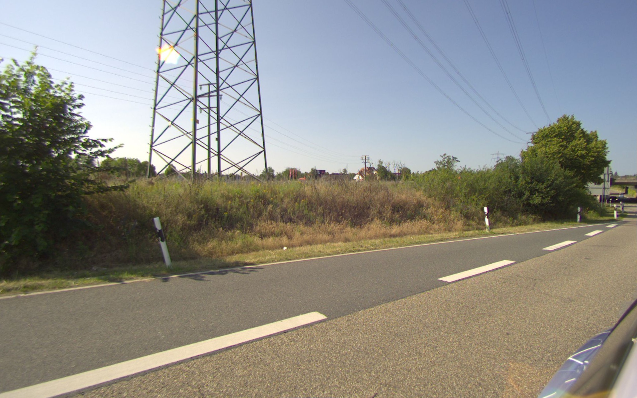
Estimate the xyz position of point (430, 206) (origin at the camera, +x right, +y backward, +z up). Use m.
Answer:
(6.16, -17.53, -0.56)

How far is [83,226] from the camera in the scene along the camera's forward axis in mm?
7796

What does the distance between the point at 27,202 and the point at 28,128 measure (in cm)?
216

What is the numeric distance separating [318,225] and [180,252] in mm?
5481

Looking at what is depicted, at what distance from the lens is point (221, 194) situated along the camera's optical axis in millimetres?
12226

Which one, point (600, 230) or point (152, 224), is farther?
point (600, 230)

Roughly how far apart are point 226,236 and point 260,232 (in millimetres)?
1270

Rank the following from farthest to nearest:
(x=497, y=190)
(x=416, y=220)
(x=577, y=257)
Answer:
(x=497, y=190) > (x=416, y=220) > (x=577, y=257)

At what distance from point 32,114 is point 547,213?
26794mm

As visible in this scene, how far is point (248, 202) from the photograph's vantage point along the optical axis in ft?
40.1

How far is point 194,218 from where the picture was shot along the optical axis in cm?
1024

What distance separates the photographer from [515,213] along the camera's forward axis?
67.0 ft

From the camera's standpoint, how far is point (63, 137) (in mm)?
8638

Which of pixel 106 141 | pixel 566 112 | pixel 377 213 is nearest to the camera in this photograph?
pixel 106 141

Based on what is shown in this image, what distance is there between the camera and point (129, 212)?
9.48m

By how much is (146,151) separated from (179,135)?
2.94 meters

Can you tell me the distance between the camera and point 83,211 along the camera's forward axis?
8674mm

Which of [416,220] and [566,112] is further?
[566,112]

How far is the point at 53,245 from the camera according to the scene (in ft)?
24.9

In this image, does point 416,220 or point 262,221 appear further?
point 416,220

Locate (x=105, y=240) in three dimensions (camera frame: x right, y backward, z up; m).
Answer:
(-5.19, -8.19, -1.09)

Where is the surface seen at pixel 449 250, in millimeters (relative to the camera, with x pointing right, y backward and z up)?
(3850, -9370, -1519)

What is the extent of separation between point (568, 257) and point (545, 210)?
15.6 meters
